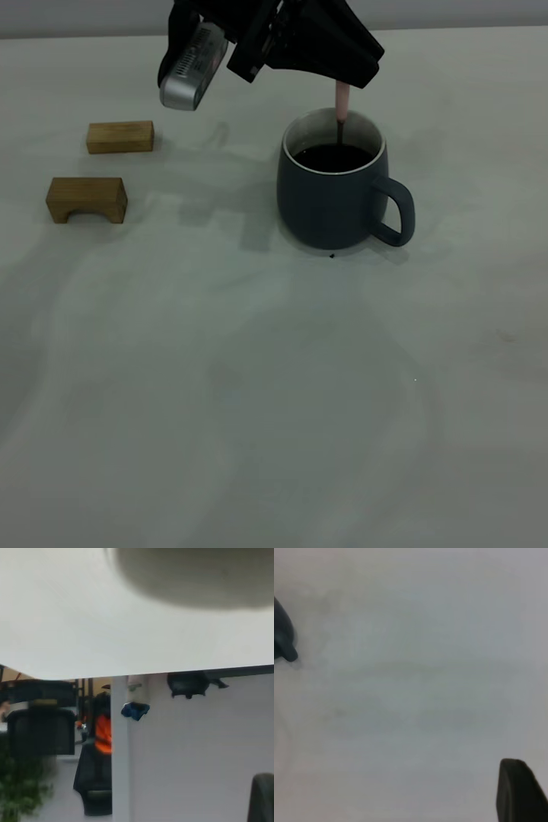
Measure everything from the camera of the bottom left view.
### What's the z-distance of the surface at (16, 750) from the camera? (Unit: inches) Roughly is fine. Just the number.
119

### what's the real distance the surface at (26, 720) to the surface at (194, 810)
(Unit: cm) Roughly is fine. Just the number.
184

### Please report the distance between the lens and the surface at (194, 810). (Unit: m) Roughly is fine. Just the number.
1.47

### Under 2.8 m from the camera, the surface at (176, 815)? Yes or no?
yes

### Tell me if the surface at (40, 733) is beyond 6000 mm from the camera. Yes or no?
no

